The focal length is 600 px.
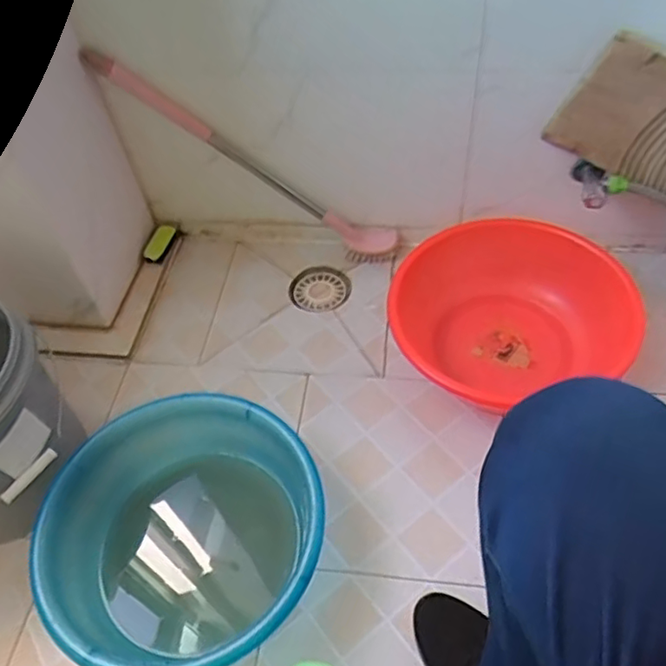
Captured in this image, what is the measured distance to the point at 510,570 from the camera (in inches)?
15.38

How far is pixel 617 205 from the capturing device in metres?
0.919

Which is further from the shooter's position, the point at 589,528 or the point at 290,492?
the point at 290,492

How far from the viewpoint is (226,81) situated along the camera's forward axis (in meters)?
0.875

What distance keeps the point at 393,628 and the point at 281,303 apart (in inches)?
20.94

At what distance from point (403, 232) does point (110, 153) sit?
0.496m

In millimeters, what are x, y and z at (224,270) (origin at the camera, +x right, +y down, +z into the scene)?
(-198, -115, 1098)

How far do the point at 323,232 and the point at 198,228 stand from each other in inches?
9.63

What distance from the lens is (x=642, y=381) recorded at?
85.3 centimetres

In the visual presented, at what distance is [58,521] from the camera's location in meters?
0.724

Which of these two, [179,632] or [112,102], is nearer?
[112,102]

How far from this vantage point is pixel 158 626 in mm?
2261

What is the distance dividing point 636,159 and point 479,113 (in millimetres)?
234

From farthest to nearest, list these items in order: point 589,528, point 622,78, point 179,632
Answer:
point 179,632 → point 622,78 → point 589,528

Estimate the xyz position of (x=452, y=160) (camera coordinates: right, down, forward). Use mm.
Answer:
(200, -289, 1014)

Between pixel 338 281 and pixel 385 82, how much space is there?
34.0cm

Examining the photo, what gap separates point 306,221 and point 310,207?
3.8cm

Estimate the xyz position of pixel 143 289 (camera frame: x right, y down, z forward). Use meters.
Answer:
(-0.323, -0.075, 1.028)

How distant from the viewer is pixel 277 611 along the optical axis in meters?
0.636

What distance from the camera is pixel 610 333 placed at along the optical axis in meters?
0.862

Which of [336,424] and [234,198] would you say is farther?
[234,198]

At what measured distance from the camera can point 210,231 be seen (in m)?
1.108

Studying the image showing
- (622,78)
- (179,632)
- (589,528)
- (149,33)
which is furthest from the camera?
(179,632)
